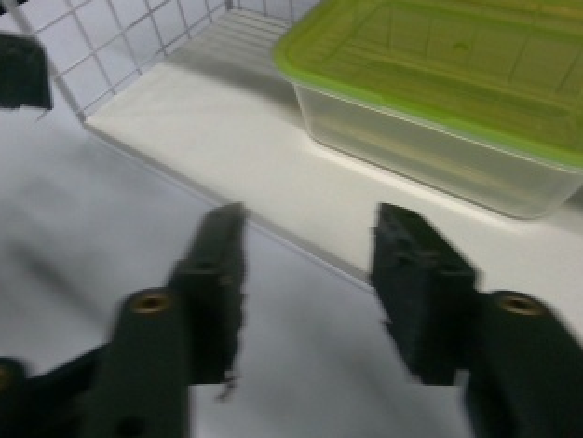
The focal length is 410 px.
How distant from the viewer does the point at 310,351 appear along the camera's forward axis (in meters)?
0.170

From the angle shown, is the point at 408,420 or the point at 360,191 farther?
the point at 360,191

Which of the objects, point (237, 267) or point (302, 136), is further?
point (302, 136)

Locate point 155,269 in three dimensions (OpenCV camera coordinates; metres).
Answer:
(-0.068, 0.025, 0.199)

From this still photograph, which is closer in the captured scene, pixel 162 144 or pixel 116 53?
pixel 162 144

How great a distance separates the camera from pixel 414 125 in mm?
170

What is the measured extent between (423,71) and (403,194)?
0.094 metres

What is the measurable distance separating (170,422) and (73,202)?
217mm

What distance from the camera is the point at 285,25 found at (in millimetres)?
300

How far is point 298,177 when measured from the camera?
211mm

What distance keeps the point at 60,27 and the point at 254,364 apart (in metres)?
0.354

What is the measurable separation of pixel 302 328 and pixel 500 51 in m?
0.182

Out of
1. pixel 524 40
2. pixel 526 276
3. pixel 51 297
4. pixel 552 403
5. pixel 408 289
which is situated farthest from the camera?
pixel 524 40

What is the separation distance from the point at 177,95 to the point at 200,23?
0.303ft

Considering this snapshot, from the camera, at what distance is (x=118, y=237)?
213mm

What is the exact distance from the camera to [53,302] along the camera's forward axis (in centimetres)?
19.2

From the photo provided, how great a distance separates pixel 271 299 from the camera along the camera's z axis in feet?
0.609

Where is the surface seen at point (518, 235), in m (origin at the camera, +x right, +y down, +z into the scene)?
(0.098, 0.007, 0.181)

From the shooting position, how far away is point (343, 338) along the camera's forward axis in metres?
0.173

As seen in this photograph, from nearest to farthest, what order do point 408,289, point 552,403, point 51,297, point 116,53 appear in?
point 552,403 < point 408,289 < point 51,297 < point 116,53

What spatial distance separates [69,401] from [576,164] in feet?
0.517

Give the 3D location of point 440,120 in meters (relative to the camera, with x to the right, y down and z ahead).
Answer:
(0.056, -0.037, 0.155)

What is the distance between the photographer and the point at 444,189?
197 mm
